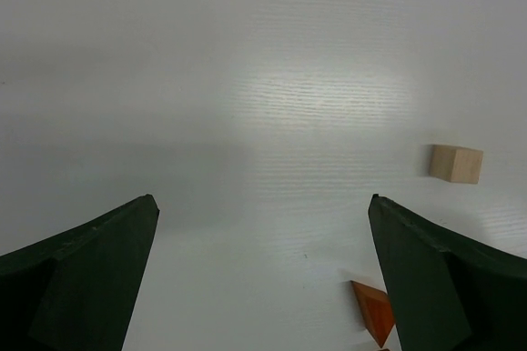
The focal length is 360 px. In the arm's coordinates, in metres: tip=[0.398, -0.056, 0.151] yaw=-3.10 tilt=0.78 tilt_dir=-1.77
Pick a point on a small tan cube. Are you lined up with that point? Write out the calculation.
Small tan cube: at (454, 163)
Spot straight below the gripper: (227, 161)
Gap right in the picture ~ 0.189 m
Gap up in the picture ~ -0.005 m
Picture right, in the arm's axes = (cos(yaw), sin(yaw)) = (cos(-3.10), sin(-3.10)) = (-0.999, -0.042)
Picture up, in the arm's axes = (-sin(yaw), cos(yaw)) = (0.042, -0.999)
Move = gap right * picture right + gap up * picture up = 0.189 * (-0.999, -0.042) + (-0.005) * (0.042, -0.999) = (-0.189, -0.003) m
New position = tip + move = (0.398, -0.056) + (-0.189, -0.003) = (0.209, -0.059) m
Distance to move = sqrt((-0.189)**2 + (-0.003)**2) = 0.189 m
Lined up (within 0.02 m)? 0.189 >= 0.02, so no
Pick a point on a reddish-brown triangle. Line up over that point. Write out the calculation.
Reddish-brown triangle: at (374, 304)
Spot straight below the gripper: (227, 161)
Gap right in the picture ~ 0.123 m
Gap up in the picture ~ -0.128 m
Picture right, in the arm's axes = (cos(yaw), sin(yaw)) = (cos(-3.10), sin(-3.10)) = (-0.999, -0.042)
Picture up, in the arm's axes = (-sin(yaw), cos(yaw)) = (0.042, -0.999)
Move = gap right * picture right + gap up * picture up = 0.123 * (-0.999, -0.042) + (-0.128) * (0.042, -0.999) = (-0.128, 0.123) m
New position = tip + move = (0.398, -0.056) + (-0.128, 0.123) = (0.270, 0.067) m
Distance to move = sqrt((-0.128)**2 + 0.123**2) = 0.178 m
Lined up before the move (within 0.02 m)? 0.178 >= 0.02, so no
